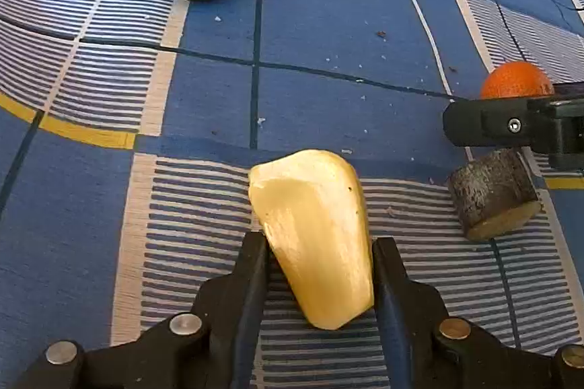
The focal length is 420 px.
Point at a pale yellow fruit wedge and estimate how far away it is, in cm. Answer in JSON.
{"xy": [315, 236], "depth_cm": 10.3}
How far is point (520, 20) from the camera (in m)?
0.272
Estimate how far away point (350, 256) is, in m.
0.101
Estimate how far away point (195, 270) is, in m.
0.112
